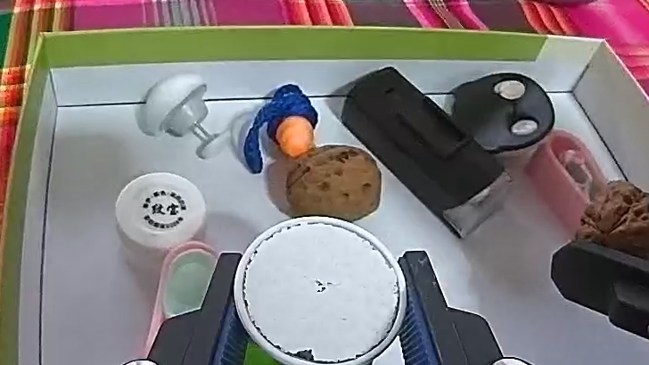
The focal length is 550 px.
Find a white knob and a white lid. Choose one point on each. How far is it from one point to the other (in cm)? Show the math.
White knob: at (172, 103), depth ≈ 17.5 cm
White lid: at (319, 292), depth ≈ 10.4 cm
Difference in the image plane ≈ 6.3 cm
Depth difference = 17.5 − 10.4 = 7.1 cm
Total distance = √(difference in the image plane² + depth difference²) = √(6.3² + 7.1²) = 9.5 cm
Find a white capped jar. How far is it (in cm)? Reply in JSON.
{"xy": [160, 212], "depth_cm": 14.9}
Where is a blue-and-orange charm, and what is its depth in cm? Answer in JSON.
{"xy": [289, 124], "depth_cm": 18.1}
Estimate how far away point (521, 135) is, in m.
0.200
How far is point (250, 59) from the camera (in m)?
0.196
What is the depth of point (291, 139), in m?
0.179
